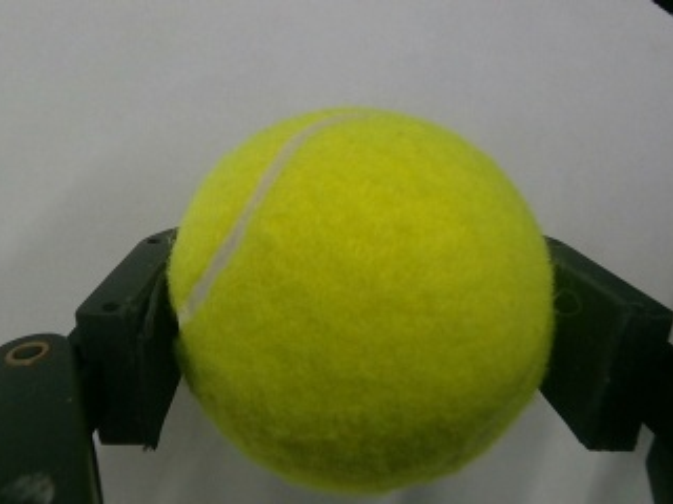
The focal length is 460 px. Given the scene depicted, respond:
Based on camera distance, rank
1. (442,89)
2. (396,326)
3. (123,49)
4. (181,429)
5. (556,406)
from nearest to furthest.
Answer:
(396,326) → (556,406) → (181,429) → (123,49) → (442,89)

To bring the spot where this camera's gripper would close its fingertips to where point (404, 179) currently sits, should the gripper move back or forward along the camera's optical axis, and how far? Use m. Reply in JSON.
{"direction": "back", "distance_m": 0.045}

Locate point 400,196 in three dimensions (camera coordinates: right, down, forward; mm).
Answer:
(9, -8, 67)

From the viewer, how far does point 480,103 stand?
0.180 meters

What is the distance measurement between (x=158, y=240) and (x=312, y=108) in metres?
0.082

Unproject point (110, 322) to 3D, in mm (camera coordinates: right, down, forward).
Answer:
(-35, 11, 67)

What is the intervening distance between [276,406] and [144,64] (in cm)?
12.1

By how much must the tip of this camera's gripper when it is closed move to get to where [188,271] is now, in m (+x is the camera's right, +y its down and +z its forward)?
(-0.024, -0.003, -0.042)

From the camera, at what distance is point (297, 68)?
6.17 inches

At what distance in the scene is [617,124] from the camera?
20.2cm

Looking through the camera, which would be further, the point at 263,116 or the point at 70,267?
the point at 263,116

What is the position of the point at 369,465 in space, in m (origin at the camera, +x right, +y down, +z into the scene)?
(0.005, 0.031, 0.066)

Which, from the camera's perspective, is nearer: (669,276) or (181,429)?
(181,429)

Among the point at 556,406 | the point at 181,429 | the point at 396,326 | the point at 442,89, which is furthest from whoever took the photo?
the point at 442,89

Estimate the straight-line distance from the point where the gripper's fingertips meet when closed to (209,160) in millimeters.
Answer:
57

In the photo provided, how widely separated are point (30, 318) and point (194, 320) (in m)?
0.067

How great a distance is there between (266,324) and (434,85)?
0.140 m

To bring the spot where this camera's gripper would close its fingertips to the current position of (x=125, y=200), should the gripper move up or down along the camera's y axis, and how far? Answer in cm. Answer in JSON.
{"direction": "up", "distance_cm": 2.1}

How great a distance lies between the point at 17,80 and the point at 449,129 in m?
0.142

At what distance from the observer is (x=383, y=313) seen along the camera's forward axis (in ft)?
0.208

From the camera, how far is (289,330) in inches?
2.53

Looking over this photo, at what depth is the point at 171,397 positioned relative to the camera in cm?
8.2

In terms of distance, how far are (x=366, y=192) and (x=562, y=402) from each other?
5.9cm

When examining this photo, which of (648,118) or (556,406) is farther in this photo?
(648,118)

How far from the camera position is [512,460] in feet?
0.466

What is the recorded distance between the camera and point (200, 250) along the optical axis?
0.229 ft

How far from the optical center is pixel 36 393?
5.7 cm
